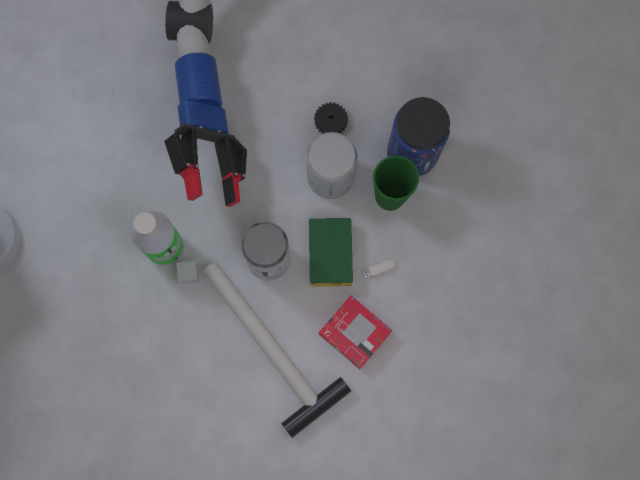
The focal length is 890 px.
Q: Between the can at [266, 251] and pixel [376, 173], how far is it?
A: Around 0.2 meters, point to point.
Q: What is the depth value of the can at [266, 251]?
A: I'd say 1.2 meters.
Q: Give the 3D distance separating the gear at [331, 113] and the jar at [420, 133].
A: Just about 0.2 meters.
Q: Distance of the jar at [420, 133] from the lens?
A: About 1.3 meters from the camera.
Q: What's the camera's distance to pixel [441, 279]?
A: It's about 1.4 meters away.
Q: Where along the depth axis is the gear at [331, 113], counting from the camera?
A: Roughly 1.4 meters.
Q: I want to know how far pixel [312, 239] is from the camera.
A: Its depth is about 1.3 meters.
